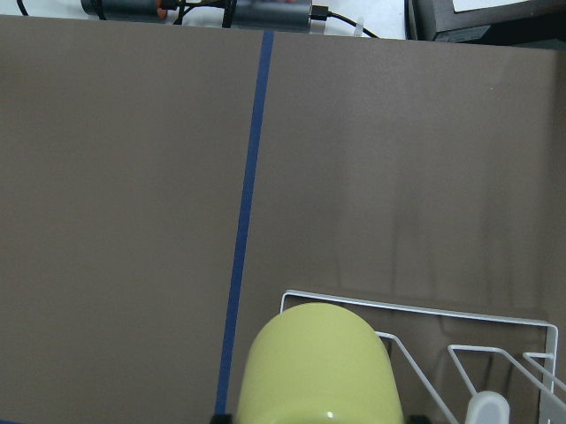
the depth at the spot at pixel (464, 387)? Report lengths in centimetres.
35.1 centimetres.
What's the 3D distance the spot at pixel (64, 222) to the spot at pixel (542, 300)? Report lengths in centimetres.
43.8 centimetres.
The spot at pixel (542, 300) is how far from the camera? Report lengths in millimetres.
347 millimetres.
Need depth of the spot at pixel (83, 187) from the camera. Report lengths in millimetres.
391 millimetres.
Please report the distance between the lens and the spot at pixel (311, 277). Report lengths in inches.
14.4 inches.
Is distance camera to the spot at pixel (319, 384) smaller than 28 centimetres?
Yes.
